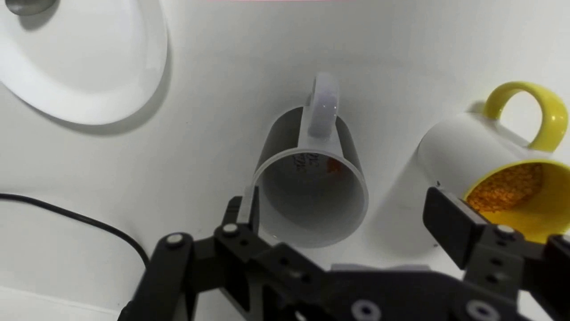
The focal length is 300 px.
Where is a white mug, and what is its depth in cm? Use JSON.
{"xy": [307, 176], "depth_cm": 31.4}
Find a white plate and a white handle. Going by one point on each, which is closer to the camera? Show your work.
White plate: at (83, 50), depth ≈ 28.0 cm
White handle: at (329, 95), depth ≈ 20.5 cm
Compare the depths: 20.5 < 28.0
Answer: white handle
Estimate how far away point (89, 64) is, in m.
0.286
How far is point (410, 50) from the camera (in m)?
0.257
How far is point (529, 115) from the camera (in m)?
0.273
